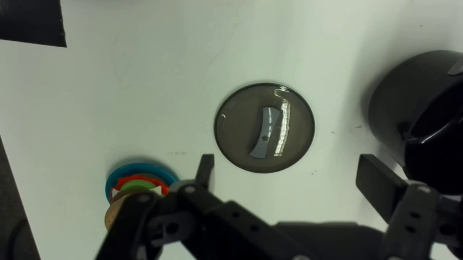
Question: Estimate the lid at <264, 127>'s real width, not how big it looks in the image.
Answer: 11.4 cm

Question: I'd like the distance from the camera to the black pot at <415, 110>.
Answer: 20.2 cm

Question: Estimate how far from the lens the lid at <264, 127> is.
Answer: 30.4 cm

